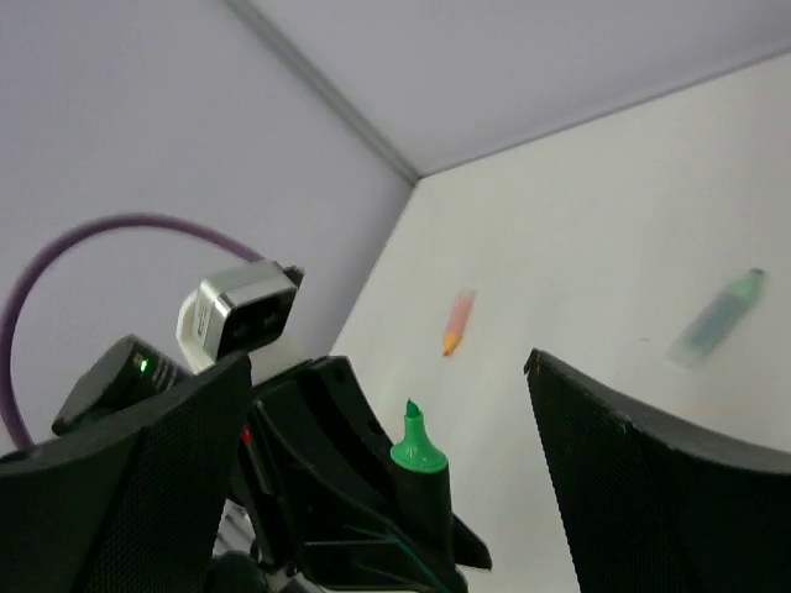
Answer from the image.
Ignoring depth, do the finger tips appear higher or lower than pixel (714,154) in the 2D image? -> Lower.
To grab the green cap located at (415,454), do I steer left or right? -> Right.
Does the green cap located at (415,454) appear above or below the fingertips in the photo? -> Below.
